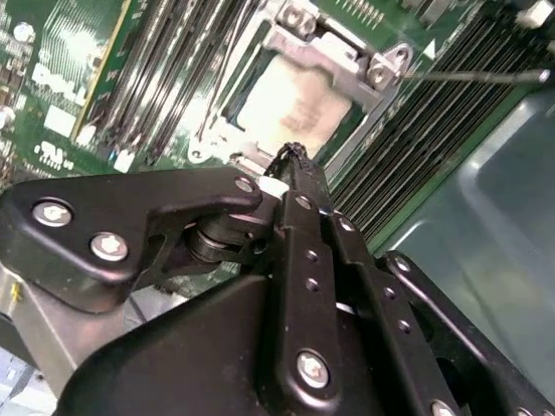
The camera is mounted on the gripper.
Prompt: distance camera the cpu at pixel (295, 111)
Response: 18.9 cm

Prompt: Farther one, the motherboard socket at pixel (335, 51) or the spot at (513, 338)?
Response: the motherboard socket at pixel (335, 51)

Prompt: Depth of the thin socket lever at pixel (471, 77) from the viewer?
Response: 18.7 cm

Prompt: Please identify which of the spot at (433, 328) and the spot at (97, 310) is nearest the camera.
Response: the spot at (97, 310)

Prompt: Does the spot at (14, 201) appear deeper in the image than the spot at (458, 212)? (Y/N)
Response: N

